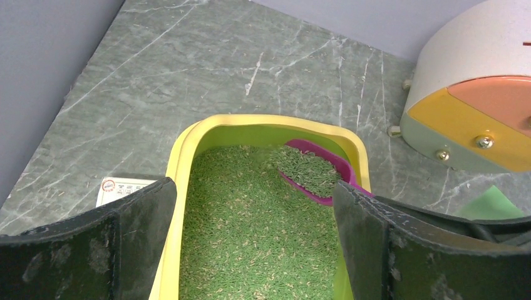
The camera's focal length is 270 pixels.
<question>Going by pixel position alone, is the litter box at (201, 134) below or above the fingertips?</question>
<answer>above</answer>
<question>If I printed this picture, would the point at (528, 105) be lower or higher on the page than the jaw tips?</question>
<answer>higher</answer>
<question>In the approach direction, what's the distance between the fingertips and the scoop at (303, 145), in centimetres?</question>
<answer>roughly 18.7 centimetres</answer>
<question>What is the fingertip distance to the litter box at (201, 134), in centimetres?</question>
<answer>roughly 18.0 centimetres</answer>
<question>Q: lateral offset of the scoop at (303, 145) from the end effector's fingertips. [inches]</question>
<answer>2.5 inches to the right</answer>
